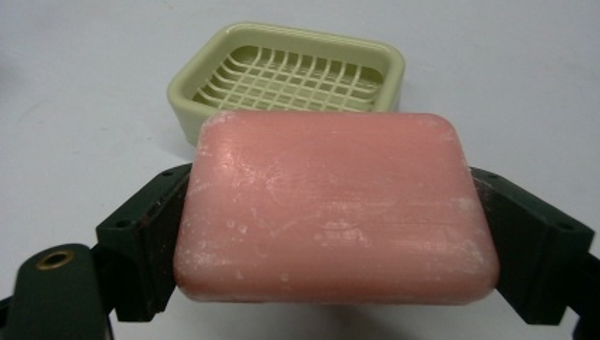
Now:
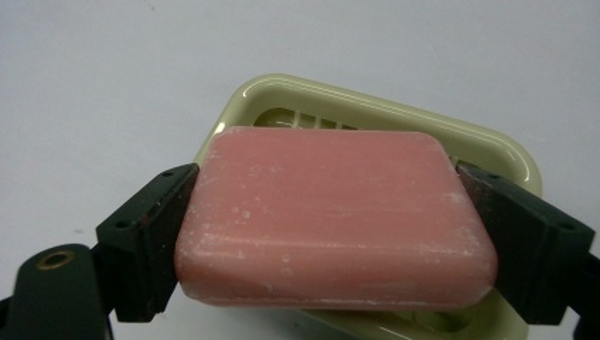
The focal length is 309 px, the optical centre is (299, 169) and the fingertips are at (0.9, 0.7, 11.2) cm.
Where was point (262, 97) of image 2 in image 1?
[233, 37]
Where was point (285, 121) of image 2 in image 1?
[255, 54]
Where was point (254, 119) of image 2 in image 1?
[226, 55]
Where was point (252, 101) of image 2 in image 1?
[224, 40]
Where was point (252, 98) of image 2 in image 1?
[224, 38]
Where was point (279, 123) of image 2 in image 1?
[247, 58]
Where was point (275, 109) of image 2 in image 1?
[245, 46]
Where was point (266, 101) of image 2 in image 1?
[237, 40]
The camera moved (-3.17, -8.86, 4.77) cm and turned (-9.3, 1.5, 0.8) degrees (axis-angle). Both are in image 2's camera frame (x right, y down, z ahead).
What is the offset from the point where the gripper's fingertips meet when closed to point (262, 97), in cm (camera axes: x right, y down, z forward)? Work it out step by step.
Match in image 1: (233, 37)
Lens distortion: small
Corrected for the turn = (233, 37) rotated by (9.3, -1.5, -0.8) degrees = (216, -27)
Disparity in y = -27 - 97 = -124 px
Pixels from centre = -27 - 169 = -196 px
Depth = (focal length × move down - pixels from centre × move ahead) / disparity = (309 × (-8.86) - (-196) × 4.77) / (-124) = (-2737.74 - (-934.92)) / (-124) = -1802.82 / (-124) = 14.5 cm
Right of the camera = (x - centre x) × depth / focal length = (262 - 299) × 14.5 / 309 = -1.7 cm
Down from the camera = (y - centre y) × depth / focal length = (97 - 169) × 14.5 / 309 = -3.4 cm
From the fingertips = (right, down, depth) - fingertips = (-1.7, -3.4, 14.5) - (0.9, 0.7, 11.2) = (-2.6, -4.1, 3.3) cm
Is that point where the fingertips would close? no
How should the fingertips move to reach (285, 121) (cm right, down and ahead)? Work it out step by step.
Match in image 1: (255, 54)
Lens distortion: small
Corrected for the turn = (255, 54) rotated by (9.3, -1.5, -0.8) degrees = (241, -7)
Disparity in y = -7 - 121 = -128 px
Pixels from centre = -7 - 169 = -176 px
Depth = (focal length × move down - pixels from centre × move ahead) / disparity = (309 × (-8.86) - (-176) × 4.77) / (-128) = (-2737.74 - (-839.52)) / (-128) = -1898.22 / (-128) = 14.8 cm
Right of the camera = (x - centre x) × depth / focal length = (285 - 299) × 14.8 / 309 = -0.7 cm
Down from the camera = (y - centre y) × depth / focal length = (121 - 169) × 14.8 / 309 = -2.3 cm
From the fingertips = (right, down, depth) - fingertips = (-0.7, -2.3, 14.8) - (0.9, 0.7, 11.2) = (-1.6, -3.0, 3.6) cm
Is that point where the fingertips would close? no
